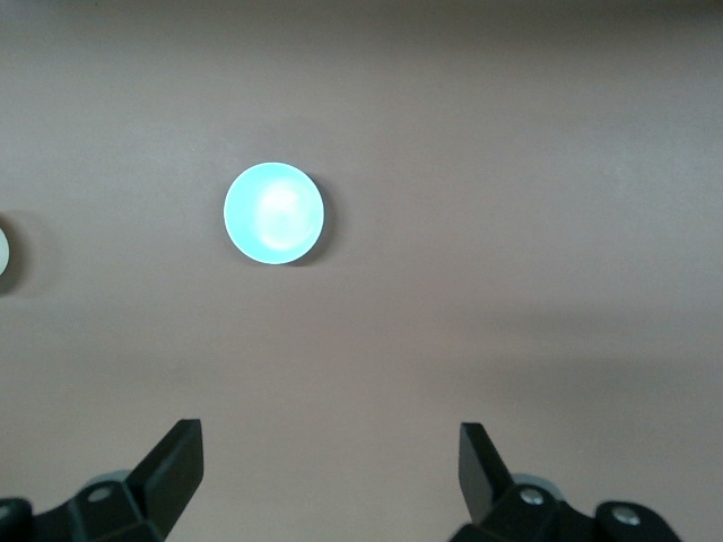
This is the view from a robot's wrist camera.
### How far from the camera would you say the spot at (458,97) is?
53.6 centimeters

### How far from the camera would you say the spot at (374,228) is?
55.8 centimeters

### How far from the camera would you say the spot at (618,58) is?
52.1 centimeters

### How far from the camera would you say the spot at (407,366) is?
57.4 centimeters

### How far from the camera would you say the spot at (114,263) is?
58.2 centimeters

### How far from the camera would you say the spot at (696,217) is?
53.5 centimeters

